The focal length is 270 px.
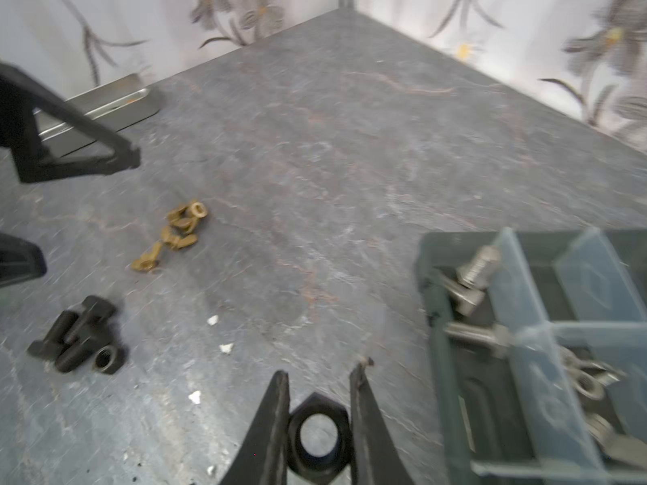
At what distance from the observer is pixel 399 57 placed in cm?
49.0

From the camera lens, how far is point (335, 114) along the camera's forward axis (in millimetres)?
413

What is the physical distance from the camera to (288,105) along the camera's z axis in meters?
0.432

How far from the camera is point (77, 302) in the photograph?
27.6cm

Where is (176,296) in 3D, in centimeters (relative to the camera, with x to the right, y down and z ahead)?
(-15.0, 5.1, 27.4)

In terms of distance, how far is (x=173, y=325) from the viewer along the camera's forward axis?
0.260 meters

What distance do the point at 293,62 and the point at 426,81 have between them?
0.240 m

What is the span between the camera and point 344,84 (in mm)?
454

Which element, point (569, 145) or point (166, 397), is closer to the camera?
point (166, 397)

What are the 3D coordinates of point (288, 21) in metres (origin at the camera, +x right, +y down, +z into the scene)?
(-0.077, -0.446, 0.578)

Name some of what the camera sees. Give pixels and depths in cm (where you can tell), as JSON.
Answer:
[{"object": "dark grey organizer box", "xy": [434, 357], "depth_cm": 22.1}, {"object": "black nut", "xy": [318, 437]}]

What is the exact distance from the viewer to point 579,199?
31.1 cm

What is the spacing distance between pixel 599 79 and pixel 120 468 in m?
0.631

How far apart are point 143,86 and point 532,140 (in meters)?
0.589

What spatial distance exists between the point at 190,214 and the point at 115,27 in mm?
386

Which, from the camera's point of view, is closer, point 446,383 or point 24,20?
point 446,383

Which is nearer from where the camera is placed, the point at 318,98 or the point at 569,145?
the point at 569,145

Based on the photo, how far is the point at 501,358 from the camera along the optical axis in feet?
0.722
